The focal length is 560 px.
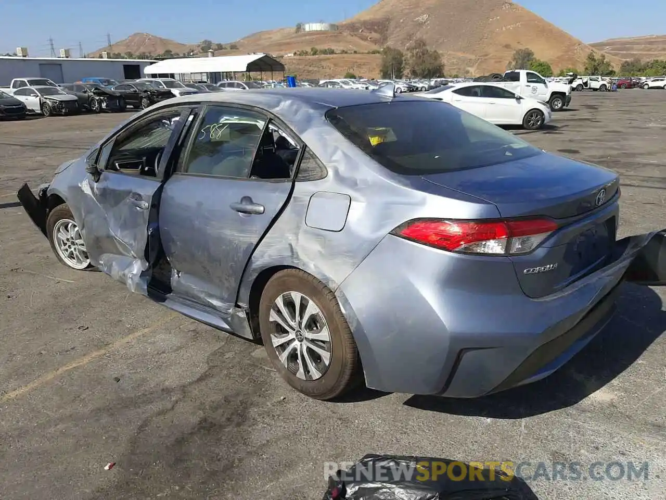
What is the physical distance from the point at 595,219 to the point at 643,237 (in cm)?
69

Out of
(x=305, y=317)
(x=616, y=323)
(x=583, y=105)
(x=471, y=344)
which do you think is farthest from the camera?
(x=583, y=105)

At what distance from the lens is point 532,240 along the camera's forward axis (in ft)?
8.54

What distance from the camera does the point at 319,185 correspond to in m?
2.98

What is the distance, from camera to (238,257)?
10.9 feet

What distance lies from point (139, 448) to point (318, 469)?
93 cm

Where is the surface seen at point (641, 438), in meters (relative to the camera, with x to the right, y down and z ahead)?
(1.53, 0.93, 2.80)

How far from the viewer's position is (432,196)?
2625 mm

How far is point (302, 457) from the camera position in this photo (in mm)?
2760

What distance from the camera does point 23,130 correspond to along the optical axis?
22.1 metres

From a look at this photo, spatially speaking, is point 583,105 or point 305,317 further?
point 583,105

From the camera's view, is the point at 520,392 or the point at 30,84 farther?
the point at 30,84

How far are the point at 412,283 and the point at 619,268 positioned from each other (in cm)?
137

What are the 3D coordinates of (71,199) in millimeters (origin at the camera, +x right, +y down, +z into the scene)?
(-2210, -429, 4770)

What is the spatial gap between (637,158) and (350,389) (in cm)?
1084

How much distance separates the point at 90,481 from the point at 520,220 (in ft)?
7.64

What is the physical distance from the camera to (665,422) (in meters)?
2.91

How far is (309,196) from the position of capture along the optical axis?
300 centimetres

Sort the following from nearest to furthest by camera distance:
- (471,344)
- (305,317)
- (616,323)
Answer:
(471,344) → (305,317) → (616,323)

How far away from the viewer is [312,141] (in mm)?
3105

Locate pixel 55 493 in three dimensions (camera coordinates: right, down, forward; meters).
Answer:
(-1.26, 1.10, 2.56)

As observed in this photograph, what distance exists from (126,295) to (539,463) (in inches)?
140

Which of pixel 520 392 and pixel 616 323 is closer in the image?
pixel 520 392
